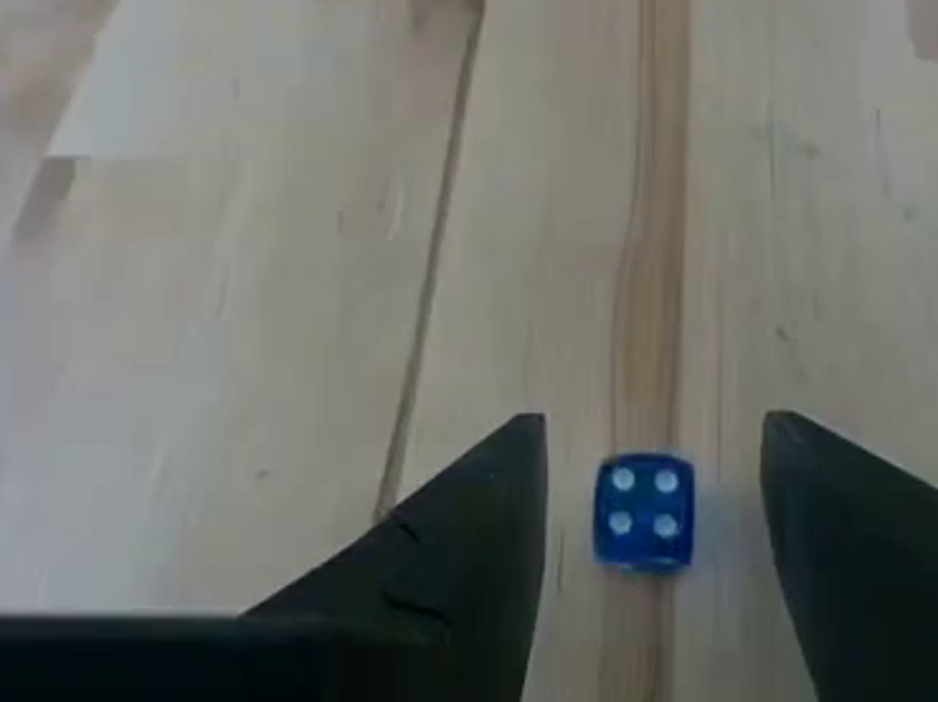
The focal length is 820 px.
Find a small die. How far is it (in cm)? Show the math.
Position in the image: (647, 513)
Endpoints: (643, 454), (643, 571)
Apparent size = 571 - 454 = 117 px
True size ~ 1.6 cm
Distance from the camera = focal length * true size / apparent size = 820 * 1.6 / 117 = 11.2 cm
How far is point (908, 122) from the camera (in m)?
0.152
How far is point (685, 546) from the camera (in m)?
0.116
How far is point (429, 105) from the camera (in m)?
0.165
